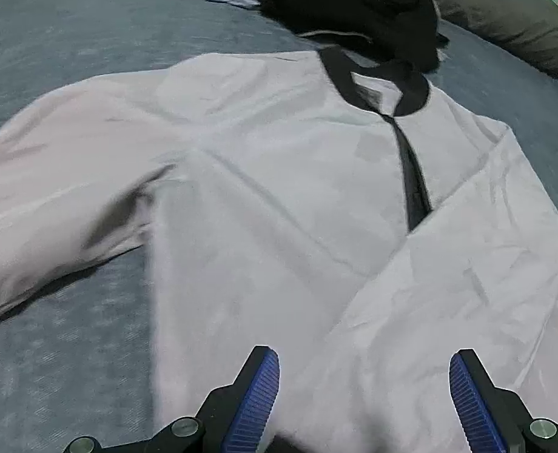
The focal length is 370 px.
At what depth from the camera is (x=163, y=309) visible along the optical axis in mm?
220

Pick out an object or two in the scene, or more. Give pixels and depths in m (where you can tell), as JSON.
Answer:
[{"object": "light grey jacket", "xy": [265, 181], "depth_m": 0.317}, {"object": "blue bedspread", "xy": [10, 42]}]

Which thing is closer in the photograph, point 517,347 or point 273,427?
point 273,427

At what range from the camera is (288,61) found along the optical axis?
44.3 cm

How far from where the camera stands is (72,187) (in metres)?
0.246

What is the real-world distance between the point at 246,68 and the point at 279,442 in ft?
1.233

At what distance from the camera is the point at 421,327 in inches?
10.83

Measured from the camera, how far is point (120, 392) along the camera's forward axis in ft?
0.686

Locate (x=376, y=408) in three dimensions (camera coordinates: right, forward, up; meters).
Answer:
(0.062, 0.228, -0.125)

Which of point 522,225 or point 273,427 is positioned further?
point 522,225

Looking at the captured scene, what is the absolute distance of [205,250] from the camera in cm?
25.0

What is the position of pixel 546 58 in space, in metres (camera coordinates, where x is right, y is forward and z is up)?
(0.737, 0.796, 0.516)

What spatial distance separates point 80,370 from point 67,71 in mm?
340

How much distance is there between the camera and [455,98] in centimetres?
55.3

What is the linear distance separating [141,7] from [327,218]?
472 millimetres

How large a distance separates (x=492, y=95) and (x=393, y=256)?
529 mm

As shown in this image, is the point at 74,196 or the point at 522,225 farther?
the point at 522,225

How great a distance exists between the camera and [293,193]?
1.046ft
